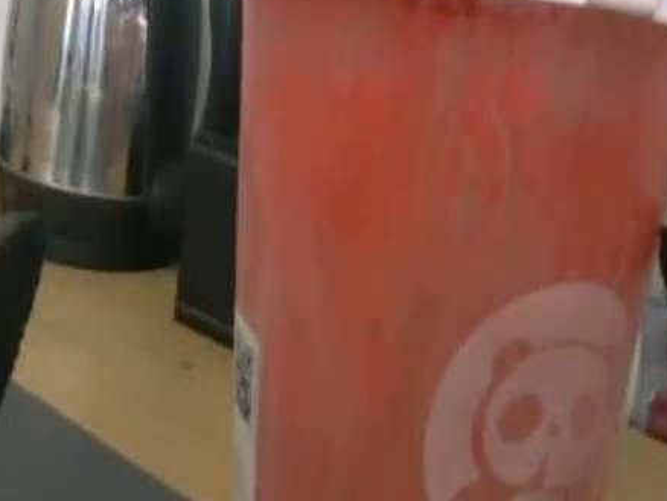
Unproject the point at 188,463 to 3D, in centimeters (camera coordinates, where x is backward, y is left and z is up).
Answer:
(-35.6, 7.0, -7.7)

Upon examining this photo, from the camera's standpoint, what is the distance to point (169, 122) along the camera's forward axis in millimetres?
517

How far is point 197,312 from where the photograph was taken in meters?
0.48

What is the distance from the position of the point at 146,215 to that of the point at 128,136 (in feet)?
0.15

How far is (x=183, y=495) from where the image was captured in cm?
33.0

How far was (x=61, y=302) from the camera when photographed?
1.554 ft

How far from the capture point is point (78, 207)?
0.52m

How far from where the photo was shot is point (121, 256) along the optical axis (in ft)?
1.75

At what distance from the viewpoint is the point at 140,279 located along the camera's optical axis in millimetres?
537

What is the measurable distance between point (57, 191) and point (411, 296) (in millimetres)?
453

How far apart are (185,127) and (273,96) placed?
0.42 meters

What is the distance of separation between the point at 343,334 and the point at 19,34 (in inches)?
18.75

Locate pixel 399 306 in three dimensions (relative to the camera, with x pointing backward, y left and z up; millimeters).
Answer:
(-116, -10, -6)

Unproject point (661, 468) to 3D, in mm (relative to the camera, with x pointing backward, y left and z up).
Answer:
(-464, -200, -99)

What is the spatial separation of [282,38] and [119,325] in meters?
0.38

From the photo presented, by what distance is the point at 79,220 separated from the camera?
52.0 cm

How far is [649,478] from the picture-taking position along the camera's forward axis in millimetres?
448
